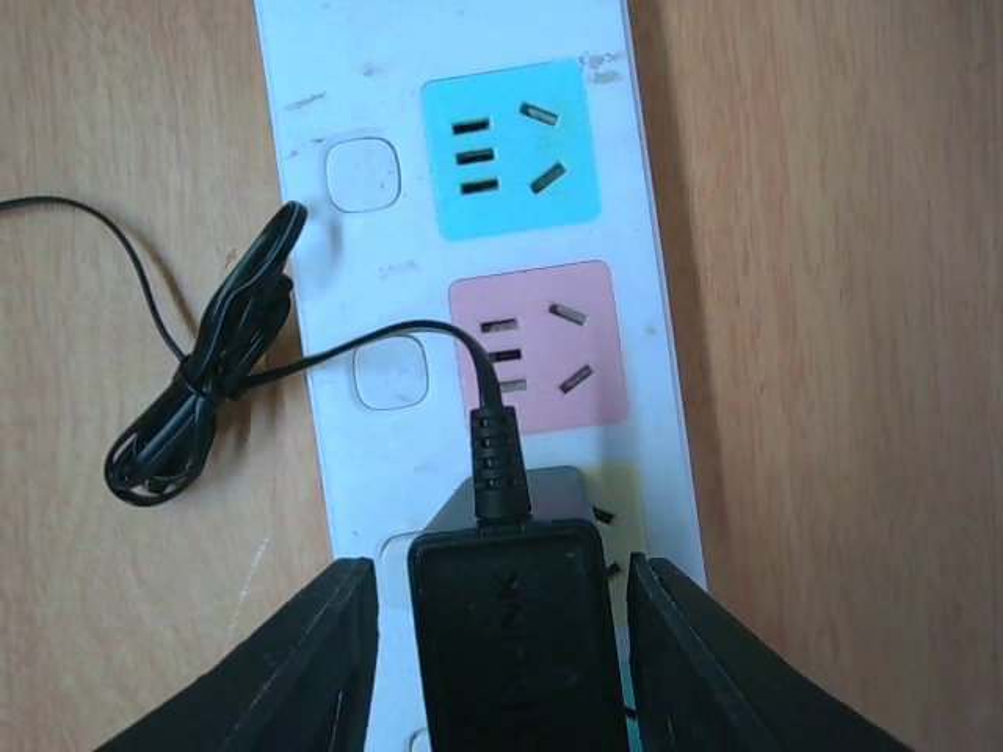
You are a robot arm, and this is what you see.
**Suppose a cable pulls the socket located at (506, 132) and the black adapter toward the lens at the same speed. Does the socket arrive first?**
no

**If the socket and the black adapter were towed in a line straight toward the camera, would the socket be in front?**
no

